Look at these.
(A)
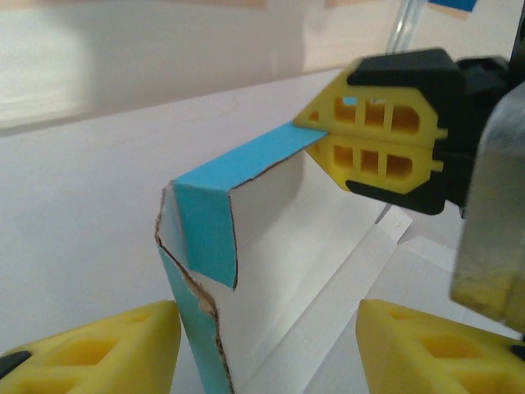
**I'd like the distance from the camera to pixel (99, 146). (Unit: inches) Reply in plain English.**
The distance between the camera and pixel (99, 146) comes out to 14.1 inches.

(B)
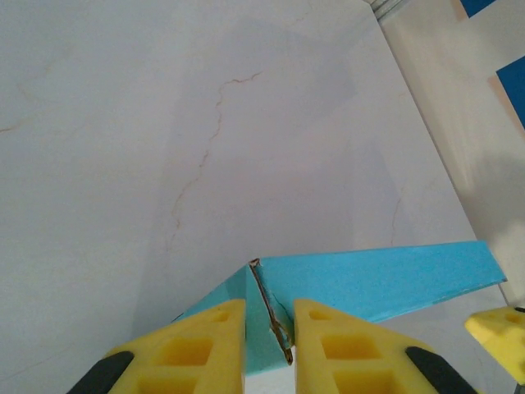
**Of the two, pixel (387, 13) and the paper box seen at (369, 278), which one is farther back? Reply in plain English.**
Of pixel (387, 13) and the paper box seen at (369, 278), the one sitting further away is pixel (387, 13).

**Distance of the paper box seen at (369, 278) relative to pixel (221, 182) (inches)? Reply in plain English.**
The distance from pixel (221, 182) to the paper box seen at (369, 278) is 6.2 inches.

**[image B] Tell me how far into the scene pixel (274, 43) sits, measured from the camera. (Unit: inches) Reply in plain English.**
The camera is separated from pixel (274, 43) by 14.8 inches.

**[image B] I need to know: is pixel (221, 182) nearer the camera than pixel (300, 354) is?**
No.

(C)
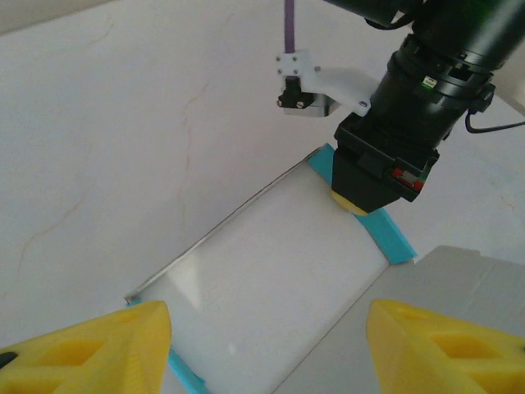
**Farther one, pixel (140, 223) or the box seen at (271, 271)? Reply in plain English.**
Out of pixel (140, 223) and the box seen at (271, 271), the one further from the camera is pixel (140, 223).

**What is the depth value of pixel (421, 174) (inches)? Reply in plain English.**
From the lens, pixel (421, 174) is about 8.1 inches away.

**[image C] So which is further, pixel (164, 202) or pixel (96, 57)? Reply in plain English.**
Of the pair pixel (164, 202) and pixel (96, 57), the one farther out is pixel (96, 57).

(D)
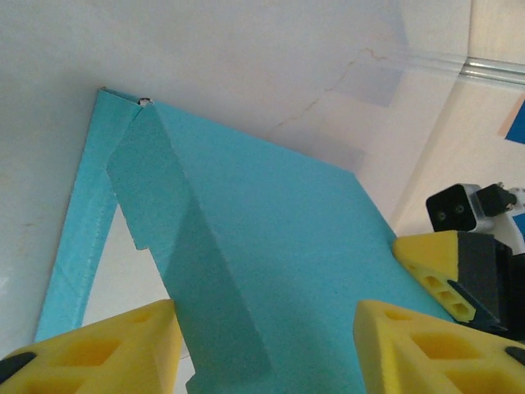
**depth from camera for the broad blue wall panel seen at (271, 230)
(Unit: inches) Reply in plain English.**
The estimated depth of the broad blue wall panel seen at (271, 230) from the camera is 4.7 inches.

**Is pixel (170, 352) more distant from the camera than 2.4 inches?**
Yes.

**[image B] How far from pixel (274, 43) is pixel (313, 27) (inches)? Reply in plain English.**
The vector from pixel (313, 27) to pixel (274, 43) has a length of 4.4 inches.

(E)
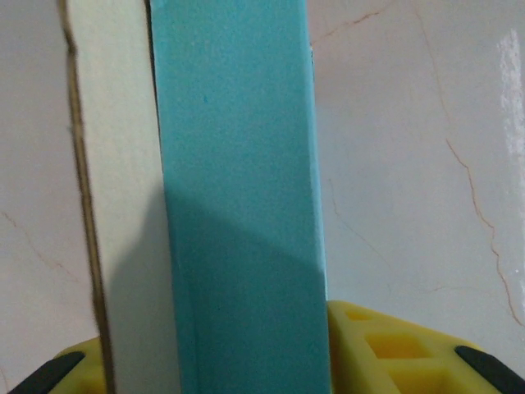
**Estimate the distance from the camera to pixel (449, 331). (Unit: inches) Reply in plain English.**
Pixel (449, 331) has a depth from the camera of 6.4 inches.

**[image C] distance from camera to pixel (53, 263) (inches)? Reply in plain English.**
Along the camera's viewing axis, pixel (53, 263) is 12.5 inches out.

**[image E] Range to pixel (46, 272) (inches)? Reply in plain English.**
The range from the camera to pixel (46, 272) is 9.4 inches.

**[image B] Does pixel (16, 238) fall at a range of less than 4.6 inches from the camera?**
No.

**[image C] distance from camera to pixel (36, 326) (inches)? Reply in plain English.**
Pixel (36, 326) lies at roughly 11.4 inches from the camera.

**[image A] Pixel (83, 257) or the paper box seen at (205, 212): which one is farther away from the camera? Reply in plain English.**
When pixel (83, 257) and the paper box seen at (205, 212) are compared by camera distance, the farther is pixel (83, 257).

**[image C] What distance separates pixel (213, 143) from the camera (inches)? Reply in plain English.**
The z-distance from the camera to pixel (213, 143) is 16.3 inches.

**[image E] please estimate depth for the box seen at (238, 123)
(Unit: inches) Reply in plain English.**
The distance from the camera to the box seen at (238, 123) is 2.3 inches.

